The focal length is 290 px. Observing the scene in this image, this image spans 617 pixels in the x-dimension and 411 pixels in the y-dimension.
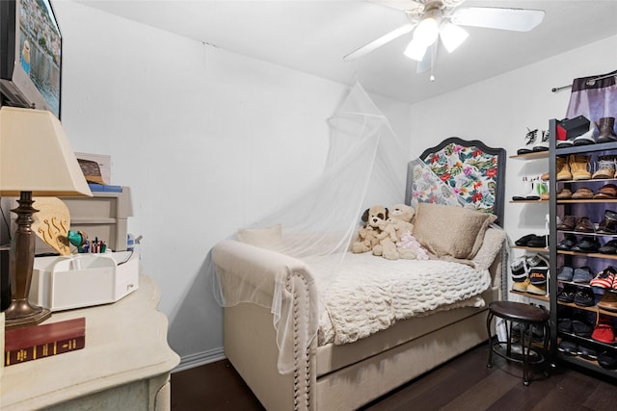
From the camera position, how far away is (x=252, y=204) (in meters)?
2.54

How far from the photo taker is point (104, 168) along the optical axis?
1.90m

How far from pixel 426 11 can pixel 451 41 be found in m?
0.31

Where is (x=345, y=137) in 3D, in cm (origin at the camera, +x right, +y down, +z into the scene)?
(35, -64, 275)

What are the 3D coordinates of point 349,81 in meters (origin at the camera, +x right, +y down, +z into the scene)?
(0.43, -1.30, 3.05)

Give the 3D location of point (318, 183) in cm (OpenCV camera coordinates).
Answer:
(8, -18, 238)

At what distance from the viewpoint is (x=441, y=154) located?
3309 mm

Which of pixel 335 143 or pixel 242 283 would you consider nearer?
pixel 242 283

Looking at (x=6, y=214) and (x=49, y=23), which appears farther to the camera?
(x=49, y=23)

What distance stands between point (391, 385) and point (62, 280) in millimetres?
1766

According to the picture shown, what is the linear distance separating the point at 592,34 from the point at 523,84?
0.55 meters

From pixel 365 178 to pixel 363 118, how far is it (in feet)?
2.15

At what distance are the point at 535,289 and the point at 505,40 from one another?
197 cm

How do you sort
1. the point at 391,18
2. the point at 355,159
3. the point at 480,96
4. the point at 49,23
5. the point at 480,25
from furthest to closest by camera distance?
the point at 480,96
the point at 355,159
the point at 391,18
the point at 480,25
the point at 49,23

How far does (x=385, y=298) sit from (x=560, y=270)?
1505 millimetres

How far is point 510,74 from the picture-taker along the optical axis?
279cm

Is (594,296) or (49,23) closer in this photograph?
(49,23)

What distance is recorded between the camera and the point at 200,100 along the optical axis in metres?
2.29

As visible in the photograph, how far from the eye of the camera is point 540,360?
215cm

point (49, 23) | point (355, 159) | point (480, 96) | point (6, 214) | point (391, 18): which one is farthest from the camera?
point (480, 96)

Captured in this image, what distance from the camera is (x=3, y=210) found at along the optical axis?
3.35 ft

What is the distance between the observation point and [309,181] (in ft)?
9.57

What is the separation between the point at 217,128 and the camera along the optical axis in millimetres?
2367
